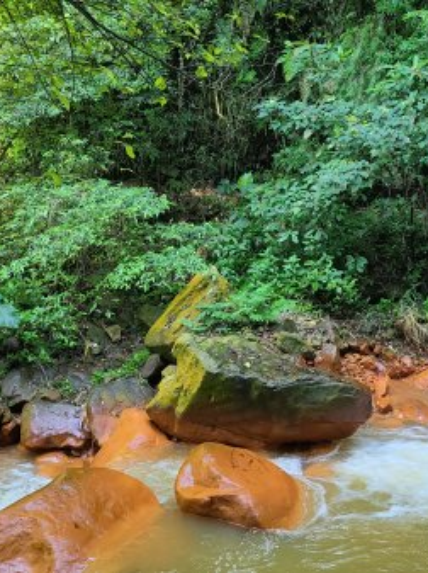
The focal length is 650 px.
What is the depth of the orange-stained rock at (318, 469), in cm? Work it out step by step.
Edges: (302, 470), (334, 470)
Physical size ≈ 23.5 cm
Size in pixels = 334 − 302 = 32 px
Distance from the camera = focal length × physical size / size in pixels = 650 × 23.5 / 32 = 477.3 cm
